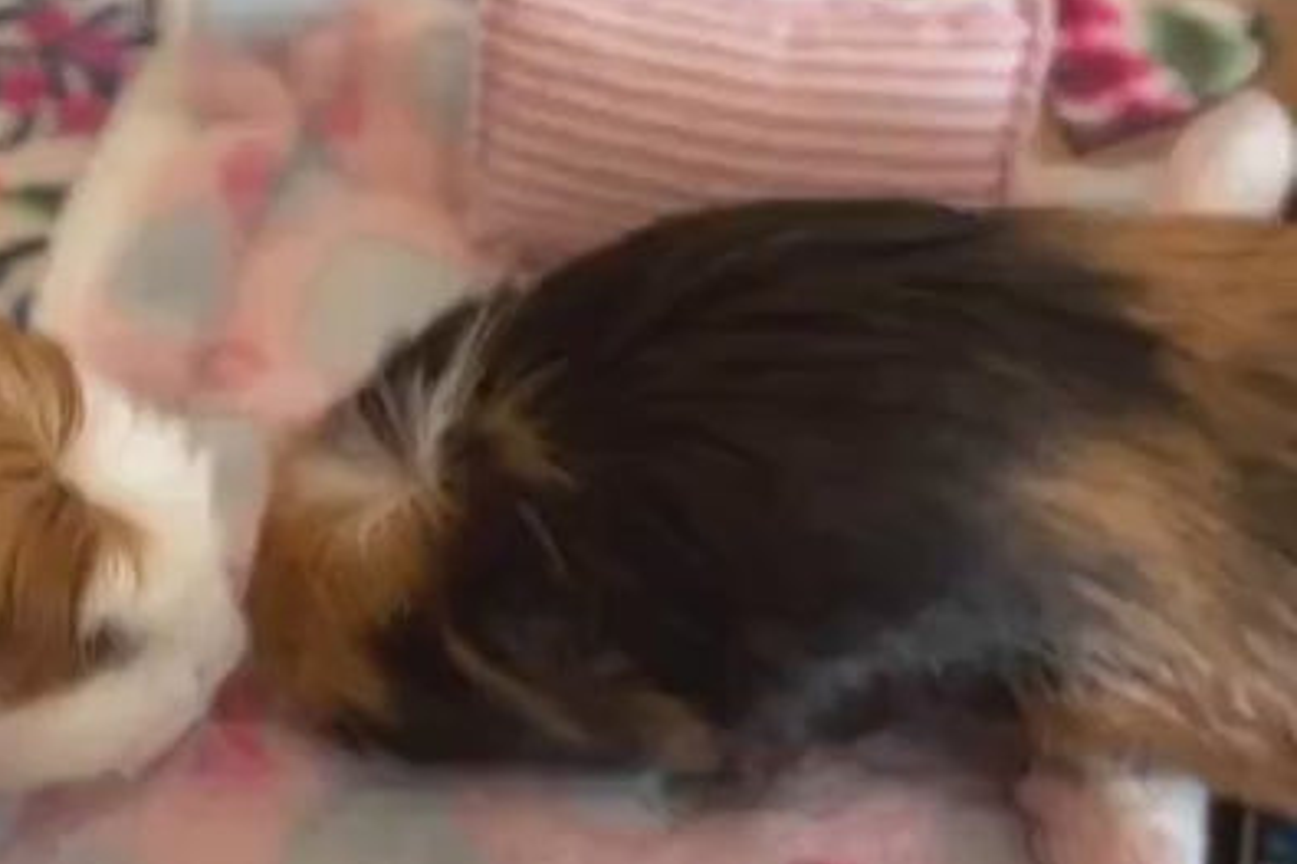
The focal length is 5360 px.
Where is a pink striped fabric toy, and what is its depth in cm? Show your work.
Pixel: (733, 90)
Edges: (477, 96), (1042, 83)
Size in pixels = √((1042 − 477)² + (96 − 83)²) = 565 px
True size ≈ 12.4 cm
Distance from the camera = focal length × true size / size in pixels = 5360 × 12.4 / 565 = 117.6 cm
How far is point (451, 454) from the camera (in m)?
1.054
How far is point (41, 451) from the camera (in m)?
1.059
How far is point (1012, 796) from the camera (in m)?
1.084
